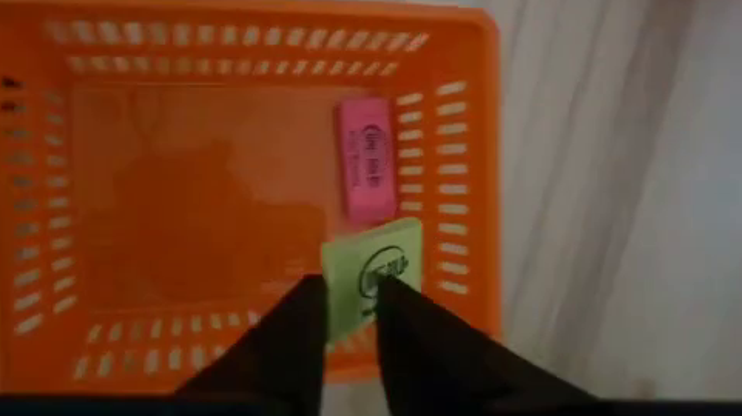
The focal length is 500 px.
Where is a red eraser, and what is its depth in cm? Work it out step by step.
Pixel: (363, 111)
Endpoints: (343, 162), (393, 158)
Span in pixels = √((393 - 343)² + (162 - 158)²) = 50 px
Physical span ≈ 2.0 cm
Distance = focal length · physical span / span in pixels = 500 · 2.0 / 50 = 20.0 cm
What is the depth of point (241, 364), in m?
0.07
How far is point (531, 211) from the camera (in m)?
0.23
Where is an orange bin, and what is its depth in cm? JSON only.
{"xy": [147, 97], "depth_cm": 18.0}
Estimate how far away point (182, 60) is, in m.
0.17
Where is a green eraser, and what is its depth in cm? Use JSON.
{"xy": [380, 251], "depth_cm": 11.5}
